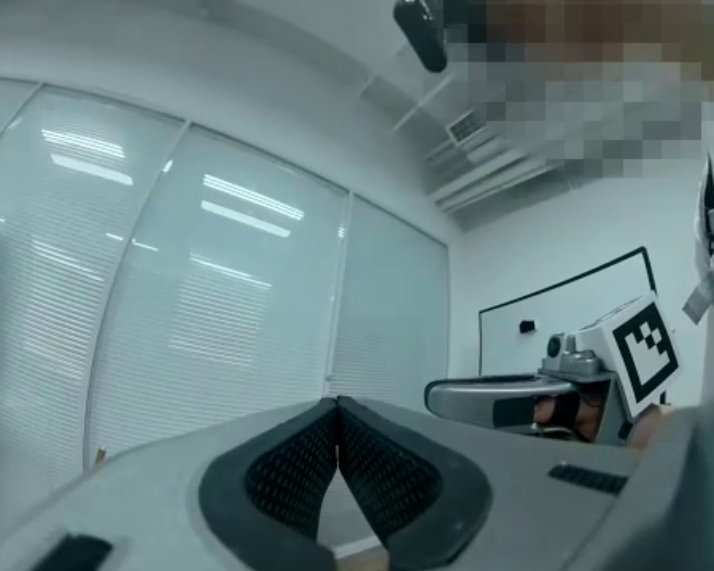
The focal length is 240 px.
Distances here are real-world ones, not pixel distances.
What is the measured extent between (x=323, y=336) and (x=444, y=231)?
1.54 meters

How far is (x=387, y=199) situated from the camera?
177.1cm

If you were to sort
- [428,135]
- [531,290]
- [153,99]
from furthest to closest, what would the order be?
[428,135]
[531,290]
[153,99]

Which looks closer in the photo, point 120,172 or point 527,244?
point 120,172

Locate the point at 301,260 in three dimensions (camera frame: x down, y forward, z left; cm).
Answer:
(-13.8, 127.2, 30.0)

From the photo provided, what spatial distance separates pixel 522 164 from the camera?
1.52 meters

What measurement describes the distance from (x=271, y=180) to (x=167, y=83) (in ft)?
3.06

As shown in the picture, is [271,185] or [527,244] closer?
[271,185]

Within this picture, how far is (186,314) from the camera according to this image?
882 millimetres

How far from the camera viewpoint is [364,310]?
57.15 inches

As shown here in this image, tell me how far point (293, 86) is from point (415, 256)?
161.5 cm

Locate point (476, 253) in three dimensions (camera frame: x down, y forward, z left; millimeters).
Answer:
(-292, 2176, -1125)

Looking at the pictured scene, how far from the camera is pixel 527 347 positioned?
50.53 inches

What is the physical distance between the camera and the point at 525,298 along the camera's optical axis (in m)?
1.36

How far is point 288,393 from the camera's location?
1.10m

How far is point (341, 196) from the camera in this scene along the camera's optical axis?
5.010ft

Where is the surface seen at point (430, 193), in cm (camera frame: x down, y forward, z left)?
(-86.1, 216.5, -70.0)

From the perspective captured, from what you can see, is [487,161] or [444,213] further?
[444,213]

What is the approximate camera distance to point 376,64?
1.47 metres

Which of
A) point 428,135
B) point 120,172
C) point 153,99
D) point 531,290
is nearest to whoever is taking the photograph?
point 120,172

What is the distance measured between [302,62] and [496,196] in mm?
2148

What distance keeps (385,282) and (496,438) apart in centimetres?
153.8

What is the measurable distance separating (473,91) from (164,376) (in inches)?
109.09
